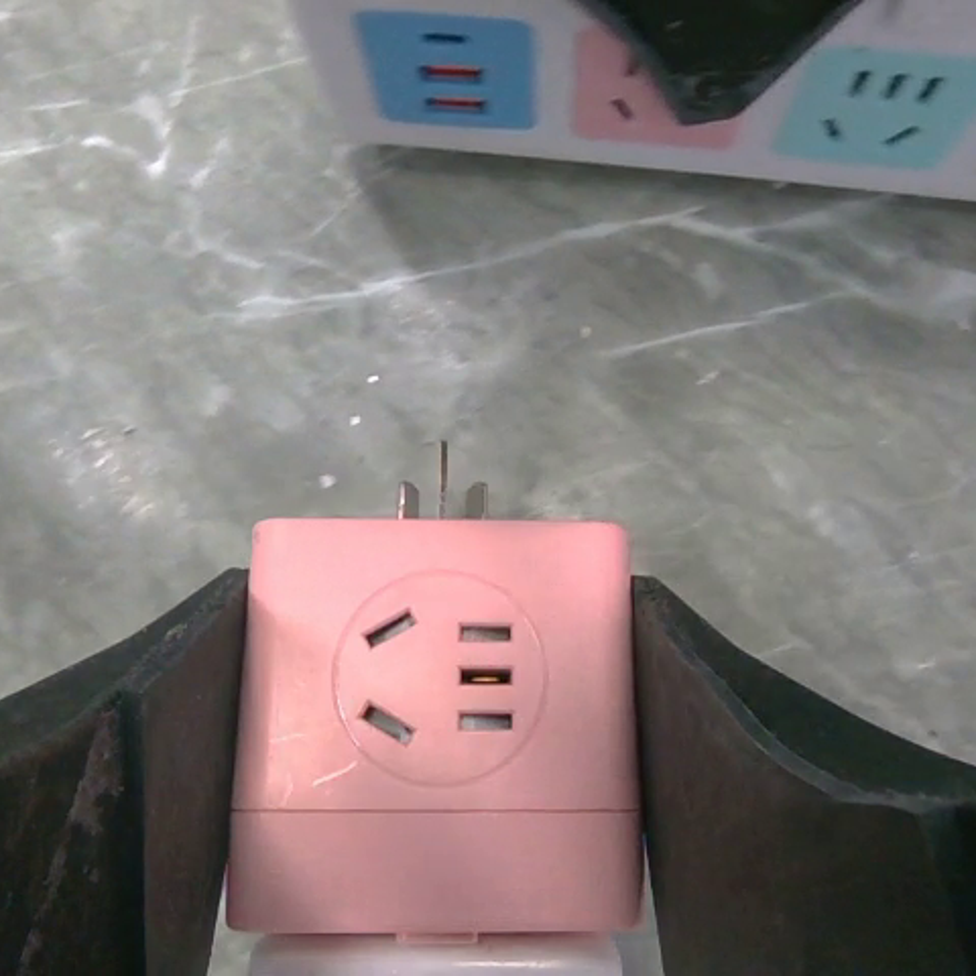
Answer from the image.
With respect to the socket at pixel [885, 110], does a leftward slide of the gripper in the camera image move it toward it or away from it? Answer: away from it
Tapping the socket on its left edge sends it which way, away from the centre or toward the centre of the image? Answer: away from the centre
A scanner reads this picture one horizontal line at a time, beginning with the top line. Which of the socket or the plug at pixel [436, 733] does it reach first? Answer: the socket
